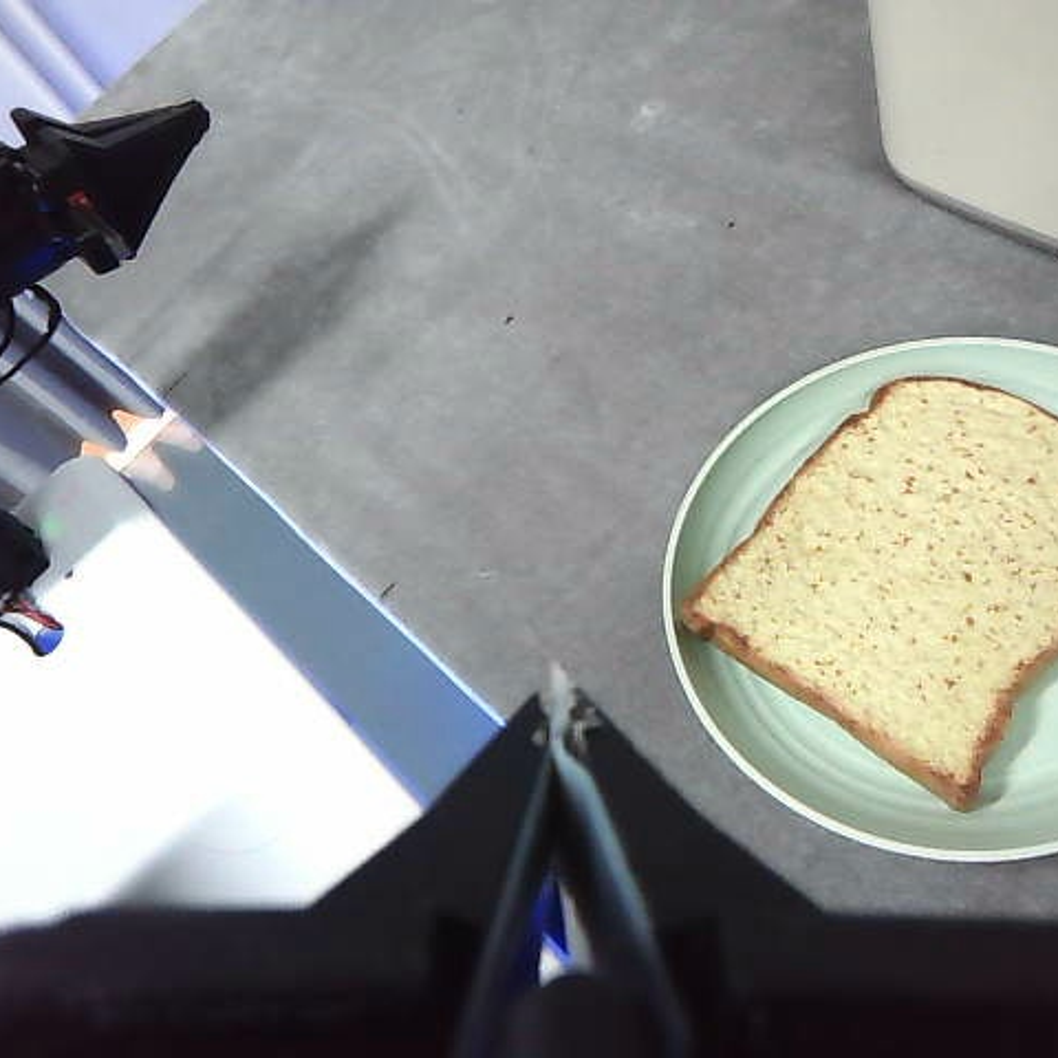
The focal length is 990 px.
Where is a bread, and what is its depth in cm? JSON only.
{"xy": [931, 556], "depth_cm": 35.4}
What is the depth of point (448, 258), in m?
0.549
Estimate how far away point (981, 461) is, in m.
0.365
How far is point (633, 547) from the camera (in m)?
0.422
